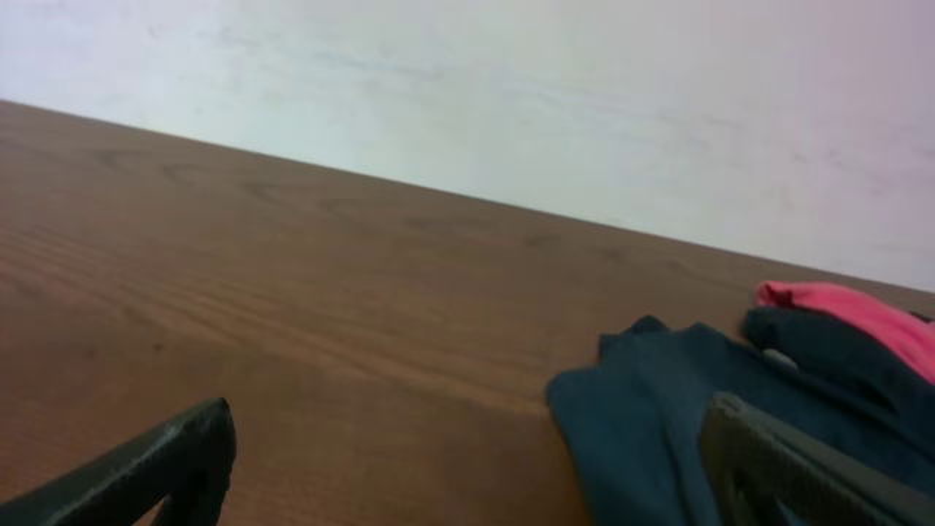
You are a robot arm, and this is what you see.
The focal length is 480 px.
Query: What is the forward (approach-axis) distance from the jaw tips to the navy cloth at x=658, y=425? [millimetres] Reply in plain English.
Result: Along where the gripper points, the separation between its tips and the navy cloth at x=658, y=425 is 133 millimetres.
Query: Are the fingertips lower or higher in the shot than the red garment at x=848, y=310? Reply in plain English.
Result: In the shot, the fingertips appear lower than the red garment at x=848, y=310.
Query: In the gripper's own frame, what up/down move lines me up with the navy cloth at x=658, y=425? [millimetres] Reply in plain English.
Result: In gripper coordinates, the vertical correction needed to align with the navy cloth at x=658, y=425 is 124 millimetres down.
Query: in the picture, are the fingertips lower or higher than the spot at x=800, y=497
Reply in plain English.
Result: In the picture, the fingertips appear higher than the spot at x=800, y=497.
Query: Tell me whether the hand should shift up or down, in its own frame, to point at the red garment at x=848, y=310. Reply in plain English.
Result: To aim directly at the red garment at x=848, y=310, the end effector must shift, in its own frame, down.
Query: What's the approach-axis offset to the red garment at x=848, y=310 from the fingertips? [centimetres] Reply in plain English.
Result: Measured along the approach axis, the fingertips are short of the red garment at x=848, y=310 by 25.7 centimetres.
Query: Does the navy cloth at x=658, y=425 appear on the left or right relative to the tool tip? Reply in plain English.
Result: In the photo, the navy cloth at x=658, y=425 is found to the right of the gripper.
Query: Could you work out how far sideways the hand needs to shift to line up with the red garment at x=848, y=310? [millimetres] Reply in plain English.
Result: Relative to the jaws, the side-to-side position of the red garment at x=848, y=310 is 307 millimetres to the right.
